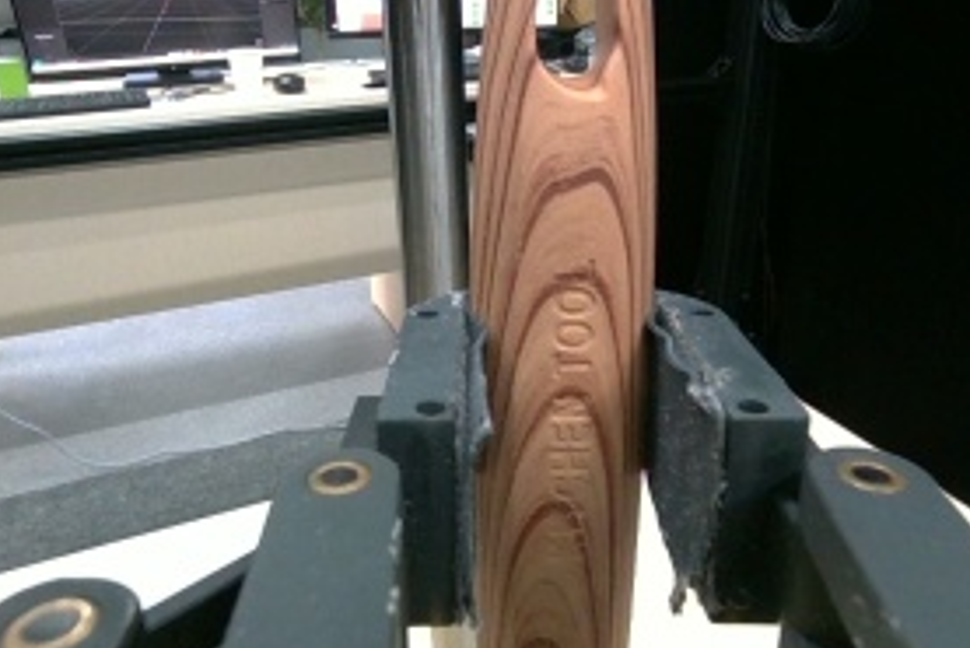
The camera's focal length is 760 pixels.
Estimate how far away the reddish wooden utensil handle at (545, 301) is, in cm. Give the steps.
Physical size: about 2.2 cm
Edge pixels: (474, 301), (649, 301)
Size in pixels = 649 - 474 = 175 px
Depth = focal length * physical size / size in pixels = 760 * 2.2 / 175 = 9.6 cm
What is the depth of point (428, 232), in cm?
18.7
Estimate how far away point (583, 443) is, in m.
0.095
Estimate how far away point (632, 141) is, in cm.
9.1
